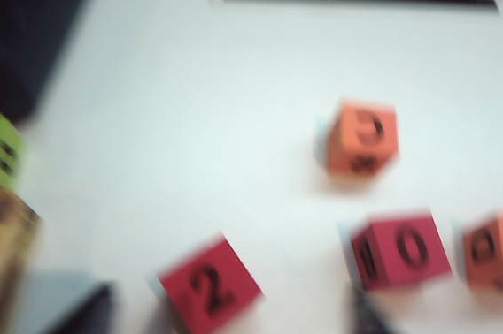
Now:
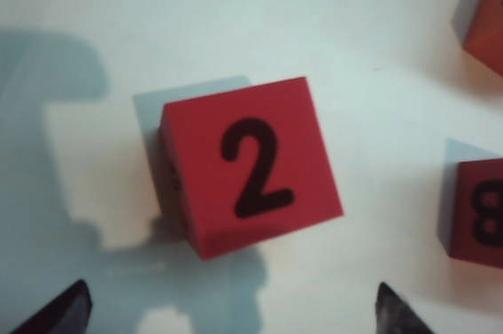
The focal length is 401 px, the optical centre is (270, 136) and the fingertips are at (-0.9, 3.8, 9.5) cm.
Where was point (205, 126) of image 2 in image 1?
[180, 278]
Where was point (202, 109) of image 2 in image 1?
[175, 270]
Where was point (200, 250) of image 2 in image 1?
out of view
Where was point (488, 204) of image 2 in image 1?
[364, 254]
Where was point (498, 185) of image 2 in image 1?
[364, 241]
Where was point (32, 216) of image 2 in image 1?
out of view
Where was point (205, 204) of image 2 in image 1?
[191, 317]
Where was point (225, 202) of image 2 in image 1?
[200, 313]
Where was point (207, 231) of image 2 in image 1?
[196, 331]
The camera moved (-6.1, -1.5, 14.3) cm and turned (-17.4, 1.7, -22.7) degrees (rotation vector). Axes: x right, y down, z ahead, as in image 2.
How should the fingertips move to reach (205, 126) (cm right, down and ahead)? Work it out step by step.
In image 1: (180, 278)
Lens distortion: small
Without the rotation = (180, 278) rotated by (17.4, -1.7, 22.7) degrees = (149, 109)
Shift in x = 149 − 205 = -56 px
Pixels from centre = 149 − 270 = -121 px
Depth = (focal length × move right − pixels from centre × move ahead) / shift = (401 × (-6.1) − (-121) × 14.3) / (-56) = (-2446.1 − (-1730.3)) / (-56) = -715.8 / (-56) = 12.8 cm
Right of the camera = (x − centre x) × depth / focal length = (205 − 270) × 12.8 / 401 = -2.1 cm
Down from the camera = (y − centre y) × depth / focal length = (126 − 136) × 12.8 / 401 = -0.3 cm
Offset = (right, down, depth) − fingertips = (-2.1, -0.3, 12.8) − (-0.9, 3.8, 9.5) = (-1.2, -4.1, 3.3) cm
Would closing now pinch that exact spot? no
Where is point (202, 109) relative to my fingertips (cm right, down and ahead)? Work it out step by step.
In image 1: (175, 270)
Lens distortion: small
Without the rotation = (175, 270) rotated by (17.4, -1.7, 22.7) degrees = (147, 100)
Shift in x = 147 − 202 = -55 px
Pixels from centre = 147 − 270 = -123 px
Depth = (focal length × move right − pixels from centre × move ahead) / shift = (401 × (-6.1) − (-123) × 14.3) / (-55) = (-2446.1 − (-1758.9)) / (-55) = -687.2 / (-55) = 12.5 cm
Right of the camera = (x − centre x) × depth / focal length = (202 − 270) × 12.5 / 401 = -2.1 cm
Down from the camera = (y − centre y) × depth / focal length = (109 − 136) × 12.5 / 401 = -0.8 cm
Offset = (right, down, depth) − fingertips = (-2.1, -0.8, 12.5) − (-0.9, 3.8, 9.5) = (-1.2, -4.6, 3.0) cm
Would closing now pinch that exact spot? no
